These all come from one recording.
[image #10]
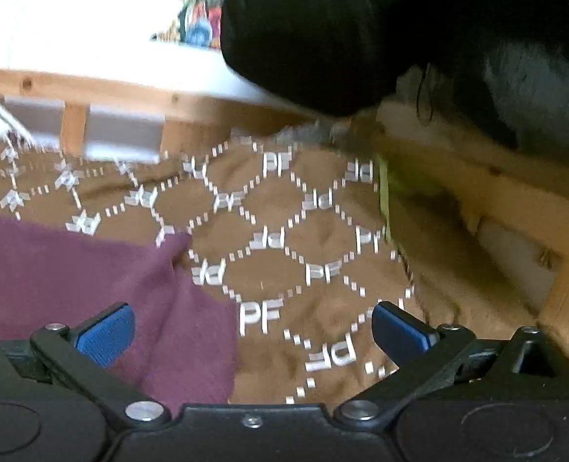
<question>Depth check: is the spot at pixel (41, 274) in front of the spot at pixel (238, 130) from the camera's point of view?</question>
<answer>Yes.</answer>
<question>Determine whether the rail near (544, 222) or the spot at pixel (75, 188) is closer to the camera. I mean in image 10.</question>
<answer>rail near (544, 222)</answer>
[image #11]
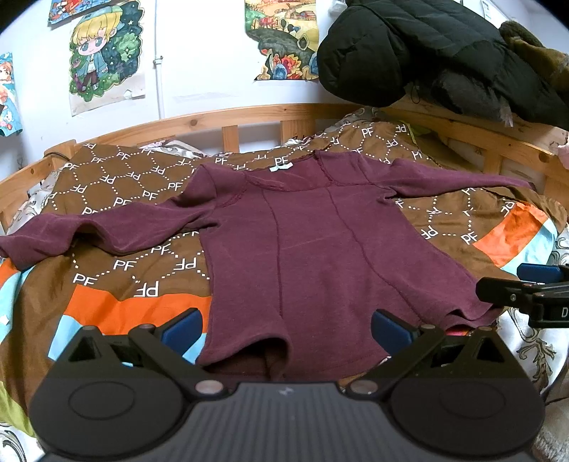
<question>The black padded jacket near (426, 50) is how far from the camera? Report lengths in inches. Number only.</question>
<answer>16.5</answer>
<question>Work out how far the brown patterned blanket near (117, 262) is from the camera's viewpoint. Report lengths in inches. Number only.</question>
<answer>13.0</answer>
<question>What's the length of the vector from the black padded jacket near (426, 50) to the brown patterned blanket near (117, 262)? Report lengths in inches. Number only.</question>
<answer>29.6</answer>
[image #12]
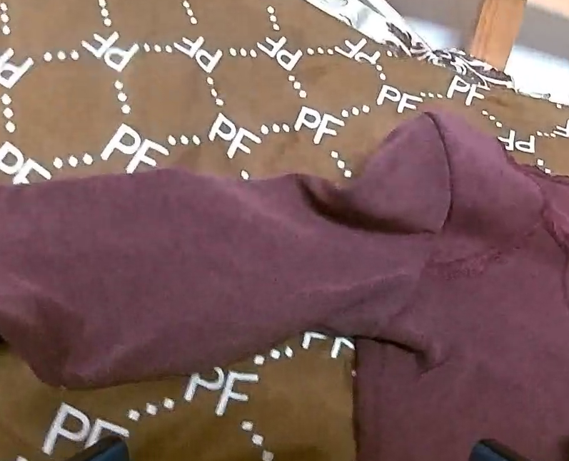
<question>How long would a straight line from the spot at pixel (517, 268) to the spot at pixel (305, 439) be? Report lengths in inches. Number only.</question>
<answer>7.4</answer>
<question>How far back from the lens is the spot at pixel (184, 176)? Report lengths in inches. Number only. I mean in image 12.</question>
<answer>12.0</answer>
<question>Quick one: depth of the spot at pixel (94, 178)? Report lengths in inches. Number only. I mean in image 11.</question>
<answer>16.6</answer>
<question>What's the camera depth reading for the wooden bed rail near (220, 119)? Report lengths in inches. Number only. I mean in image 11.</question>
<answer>27.5</answer>
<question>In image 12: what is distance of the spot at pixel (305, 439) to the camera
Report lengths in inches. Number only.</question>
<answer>9.5</answer>
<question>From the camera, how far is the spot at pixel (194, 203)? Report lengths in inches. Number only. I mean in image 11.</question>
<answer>19.6</answer>
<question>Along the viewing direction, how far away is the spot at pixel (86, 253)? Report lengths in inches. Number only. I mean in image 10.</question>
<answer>12.4</answer>
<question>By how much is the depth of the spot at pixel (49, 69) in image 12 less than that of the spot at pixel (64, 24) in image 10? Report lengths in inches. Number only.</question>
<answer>9.3</answer>
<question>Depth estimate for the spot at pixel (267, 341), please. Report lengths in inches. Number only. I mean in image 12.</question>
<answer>10.7</answer>
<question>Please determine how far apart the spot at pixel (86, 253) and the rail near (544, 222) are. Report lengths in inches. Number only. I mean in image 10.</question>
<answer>17.8</answer>
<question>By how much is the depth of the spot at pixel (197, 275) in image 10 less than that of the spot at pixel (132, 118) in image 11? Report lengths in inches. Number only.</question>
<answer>12.6</answer>
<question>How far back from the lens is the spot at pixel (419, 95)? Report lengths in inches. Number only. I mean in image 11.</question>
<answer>23.6</answer>
